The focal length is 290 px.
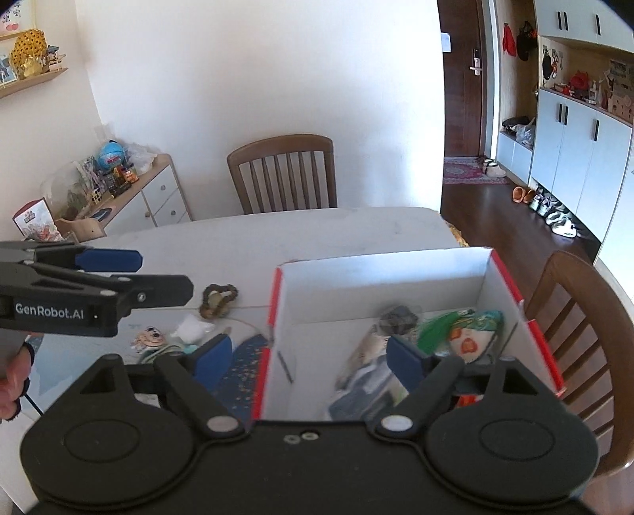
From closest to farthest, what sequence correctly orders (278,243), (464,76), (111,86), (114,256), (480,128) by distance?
(114,256)
(278,243)
(111,86)
(464,76)
(480,128)

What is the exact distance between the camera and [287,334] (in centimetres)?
36.6

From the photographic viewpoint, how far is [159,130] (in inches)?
45.63

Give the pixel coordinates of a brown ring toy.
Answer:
(218, 298)

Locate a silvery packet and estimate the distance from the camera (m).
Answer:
(368,349), 0.333 m

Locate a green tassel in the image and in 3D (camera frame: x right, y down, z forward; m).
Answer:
(436, 331), at (0.163, 0.080, 0.354)

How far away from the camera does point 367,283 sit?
37.6 centimetres

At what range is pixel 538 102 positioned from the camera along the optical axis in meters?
1.51

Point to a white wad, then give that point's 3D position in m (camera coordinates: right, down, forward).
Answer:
(194, 326), at (-0.182, 0.088, 0.433)

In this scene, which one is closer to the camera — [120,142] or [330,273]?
[330,273]

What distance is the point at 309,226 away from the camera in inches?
24.68

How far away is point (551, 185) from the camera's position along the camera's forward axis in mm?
1671

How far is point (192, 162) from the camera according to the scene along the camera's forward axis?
1.27 meters

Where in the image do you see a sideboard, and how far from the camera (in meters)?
[150,197], 1.097 meters

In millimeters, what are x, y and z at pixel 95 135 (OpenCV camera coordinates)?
(-1076, -675, 1064)

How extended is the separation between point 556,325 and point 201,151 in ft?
4.80

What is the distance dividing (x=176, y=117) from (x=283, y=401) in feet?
4.32

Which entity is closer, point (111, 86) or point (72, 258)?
point (72, 258)

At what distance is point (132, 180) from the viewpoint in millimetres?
1074

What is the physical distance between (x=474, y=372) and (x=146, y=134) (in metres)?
1.54

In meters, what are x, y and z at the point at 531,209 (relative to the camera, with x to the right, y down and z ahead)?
(1.818, -0.499, 1.889)

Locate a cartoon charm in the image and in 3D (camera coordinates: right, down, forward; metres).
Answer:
[150, 337], at (-0.251, 0.105, 0.407)

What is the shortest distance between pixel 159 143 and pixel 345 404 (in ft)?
4.66
